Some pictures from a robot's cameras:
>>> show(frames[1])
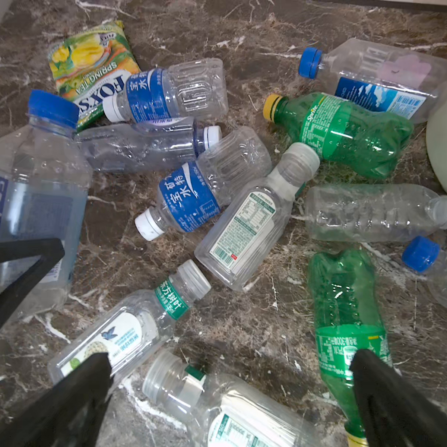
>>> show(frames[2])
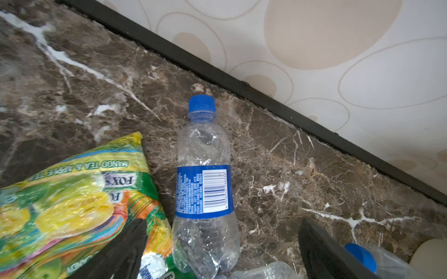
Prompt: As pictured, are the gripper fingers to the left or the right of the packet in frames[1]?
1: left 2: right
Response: 2: right

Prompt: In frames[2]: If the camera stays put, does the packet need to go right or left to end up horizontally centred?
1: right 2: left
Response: 1: right

